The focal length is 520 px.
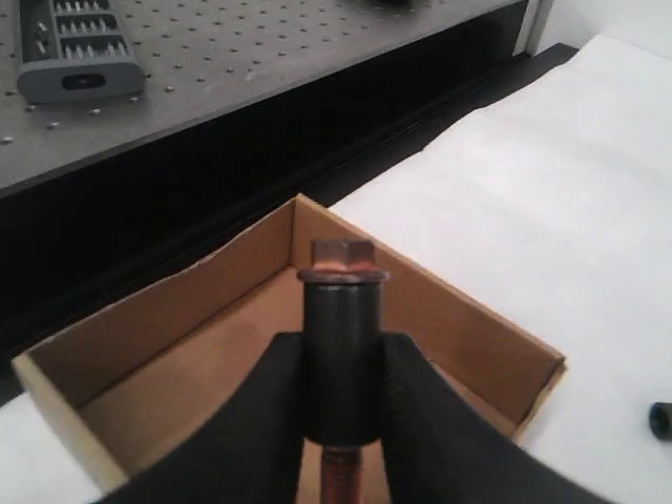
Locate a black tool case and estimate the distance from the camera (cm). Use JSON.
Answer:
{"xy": [72, 46], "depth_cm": 31.5}

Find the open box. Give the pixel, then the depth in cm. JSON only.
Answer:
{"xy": [159, 324], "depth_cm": 23.5}

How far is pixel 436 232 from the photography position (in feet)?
1.112

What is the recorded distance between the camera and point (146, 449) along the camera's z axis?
21.6cm

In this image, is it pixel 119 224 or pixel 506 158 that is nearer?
pixel 119 224

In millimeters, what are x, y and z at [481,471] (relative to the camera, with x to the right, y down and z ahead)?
(18, 31, 66)

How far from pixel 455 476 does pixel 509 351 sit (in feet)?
0.564

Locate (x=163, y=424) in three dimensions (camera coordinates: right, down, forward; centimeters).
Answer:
(-7.5, 8.4, 22.5)

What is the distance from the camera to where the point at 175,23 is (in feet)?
1.349

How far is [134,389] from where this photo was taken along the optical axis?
23.4 cm

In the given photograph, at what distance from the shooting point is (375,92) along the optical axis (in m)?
0.441

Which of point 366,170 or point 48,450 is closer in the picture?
point 48,450

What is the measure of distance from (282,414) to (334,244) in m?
0.039

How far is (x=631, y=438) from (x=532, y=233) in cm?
14.1

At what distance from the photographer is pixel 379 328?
109 mm

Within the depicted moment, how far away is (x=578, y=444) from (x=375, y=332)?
0.183 metres

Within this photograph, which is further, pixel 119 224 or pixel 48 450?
pixel 119 224

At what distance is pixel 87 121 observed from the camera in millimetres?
295

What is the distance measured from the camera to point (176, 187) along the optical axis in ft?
1.050
